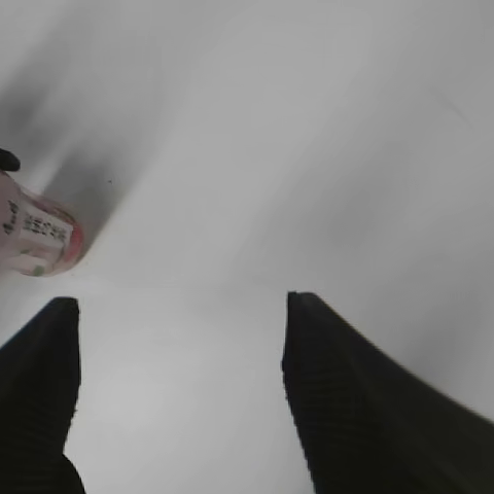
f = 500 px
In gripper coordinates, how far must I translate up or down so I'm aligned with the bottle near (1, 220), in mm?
down 40 mm
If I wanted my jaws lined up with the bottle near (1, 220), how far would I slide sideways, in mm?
left 98 mm
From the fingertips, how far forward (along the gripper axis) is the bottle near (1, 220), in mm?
about 163 mm
